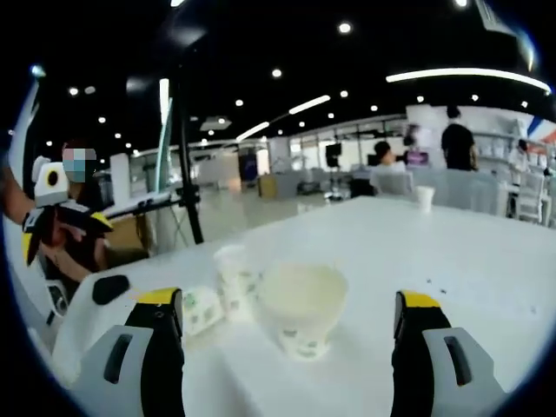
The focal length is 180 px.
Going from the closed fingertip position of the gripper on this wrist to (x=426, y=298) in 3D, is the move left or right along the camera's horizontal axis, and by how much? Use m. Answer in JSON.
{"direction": "right", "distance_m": 0.072}

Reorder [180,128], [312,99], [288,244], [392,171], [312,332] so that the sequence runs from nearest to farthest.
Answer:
[312,332] → [288,244] → [180,128] → [392,171] → [312,99]

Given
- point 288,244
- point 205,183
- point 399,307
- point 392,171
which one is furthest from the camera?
point 205,183

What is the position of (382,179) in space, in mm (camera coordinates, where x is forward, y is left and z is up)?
(1729, -1014, 336)

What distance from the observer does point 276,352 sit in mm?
147

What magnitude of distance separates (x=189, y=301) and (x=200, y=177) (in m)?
5.50

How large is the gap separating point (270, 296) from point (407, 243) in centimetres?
35.2

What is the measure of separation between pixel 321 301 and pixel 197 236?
565 millimetres

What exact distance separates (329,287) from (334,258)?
0.21 m

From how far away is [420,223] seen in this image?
0.44 m

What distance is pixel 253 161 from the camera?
17.176 feet

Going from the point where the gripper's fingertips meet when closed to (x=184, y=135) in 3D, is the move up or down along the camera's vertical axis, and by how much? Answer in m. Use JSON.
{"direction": "up", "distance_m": 0.301}

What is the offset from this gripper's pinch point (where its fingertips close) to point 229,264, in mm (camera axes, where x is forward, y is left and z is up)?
(68, 75, -5)

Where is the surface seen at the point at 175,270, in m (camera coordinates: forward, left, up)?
(0.318, 0.230, -0.124)

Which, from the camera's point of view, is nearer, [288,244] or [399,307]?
[399,307]

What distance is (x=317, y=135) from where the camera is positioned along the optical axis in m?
5.24

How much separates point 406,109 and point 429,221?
4.82m

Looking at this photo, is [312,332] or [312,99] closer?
[312,332]

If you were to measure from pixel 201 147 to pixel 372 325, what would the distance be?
5729mm

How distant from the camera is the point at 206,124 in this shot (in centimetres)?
463.0

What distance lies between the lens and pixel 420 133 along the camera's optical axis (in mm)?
2017

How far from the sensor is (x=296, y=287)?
0.14m

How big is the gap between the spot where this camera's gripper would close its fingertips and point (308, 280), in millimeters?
22

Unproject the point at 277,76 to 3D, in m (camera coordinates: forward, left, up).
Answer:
(2.499, 0.149, 2.295)

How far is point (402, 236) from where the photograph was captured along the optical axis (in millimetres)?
381

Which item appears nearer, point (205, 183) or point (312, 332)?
point (312, 332)

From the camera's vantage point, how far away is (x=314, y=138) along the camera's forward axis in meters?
5.22
